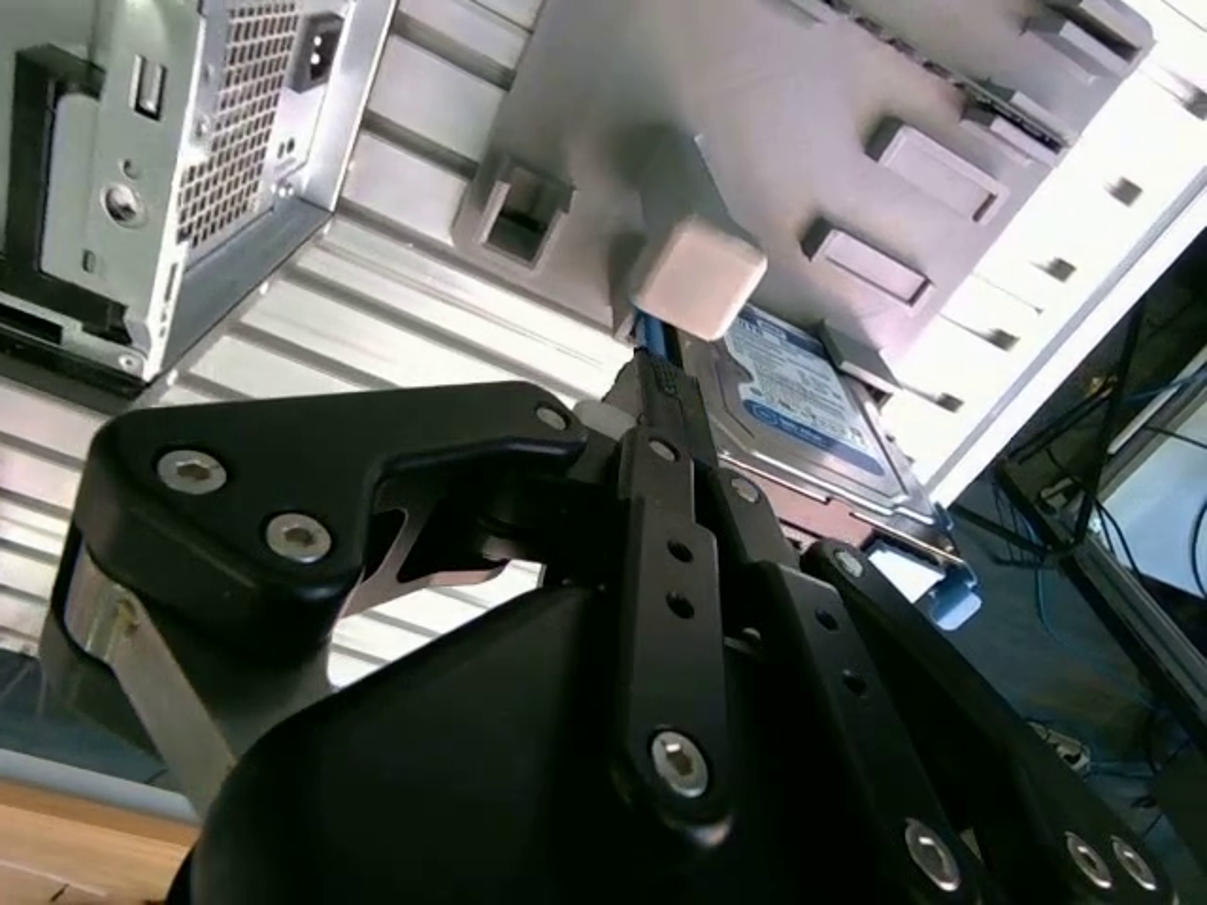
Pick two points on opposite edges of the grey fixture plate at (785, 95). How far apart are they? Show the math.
True size ≈ 21.5 cm
Opposite edges: (513, 87), (970, 270)
Apparent size = √((970 - 513)² + (270 - 87)²) = 492 px
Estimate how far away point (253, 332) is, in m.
0.361
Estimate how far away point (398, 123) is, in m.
0.309
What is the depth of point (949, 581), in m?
0.238
